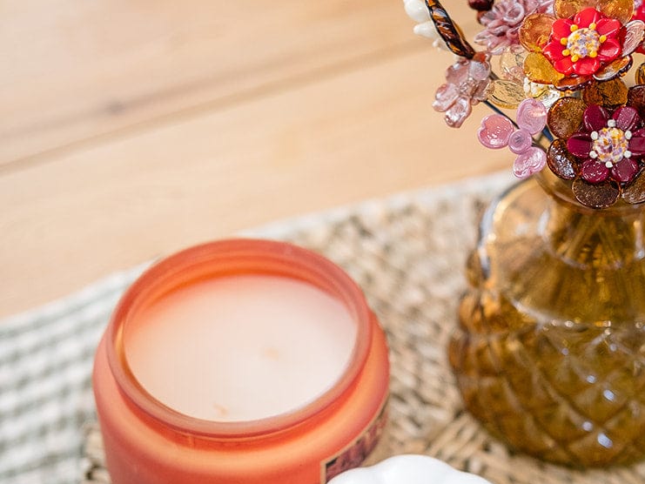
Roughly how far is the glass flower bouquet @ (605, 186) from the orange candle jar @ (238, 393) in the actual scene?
~15.7 centimetres

